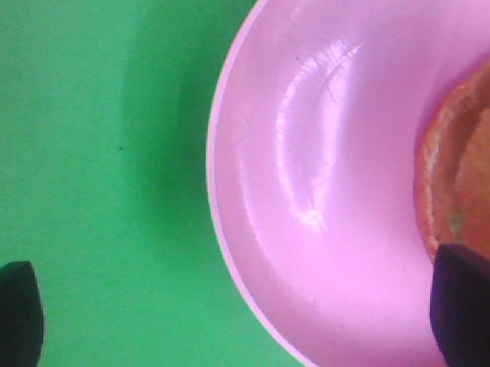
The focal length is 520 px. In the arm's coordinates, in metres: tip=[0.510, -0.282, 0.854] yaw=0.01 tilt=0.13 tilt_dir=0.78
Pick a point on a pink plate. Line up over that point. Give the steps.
Pink plate: pixel (385, 12)
Spot straight below the gripper: (199, 165)
Offset right in the image: about 0.074 m
Offset up in the image: about 0.062 m
Image right, in the arm's axes = (cos(yaw), sin(yaw)) = (cos(0.01), sin(0.01)) = (1.000, 0.010)
Image up, in the arm's axes = (-sin(yaw), cos(yaw)) = (-0.010, 1.000)
Move = offset right * image right + offset up * image up = 0.074 * (1.000, 0.010) + 0.062 * (-0.010, 1.000) = (0.073, 0.063) m
Target = tip + move = (0.510, -0.282) + (0.073, 0.063) = (0.583, -0.219) m
Distance to move = sqrt(0.073^2 + 0.063^2) = 0.096 m
Lined up before the move (within 0.02 m)? 0.096 >= 0.02, so no
